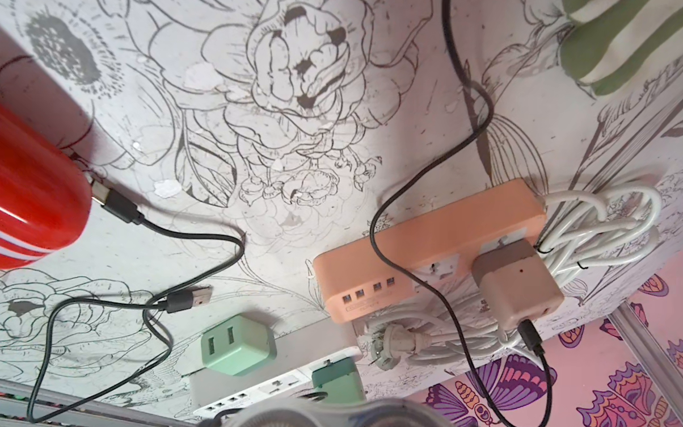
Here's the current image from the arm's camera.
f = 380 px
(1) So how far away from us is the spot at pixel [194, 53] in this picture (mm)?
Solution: 138 millimetres.
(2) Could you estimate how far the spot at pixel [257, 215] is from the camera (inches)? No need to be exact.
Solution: 8 inches.
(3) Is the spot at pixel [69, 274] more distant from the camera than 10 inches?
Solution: No.
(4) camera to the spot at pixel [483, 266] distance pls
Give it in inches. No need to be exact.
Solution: 10 inches.
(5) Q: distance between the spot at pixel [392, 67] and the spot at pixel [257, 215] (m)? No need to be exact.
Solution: 0.10 metres.
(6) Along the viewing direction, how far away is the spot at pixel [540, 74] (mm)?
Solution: 200 millimetres.
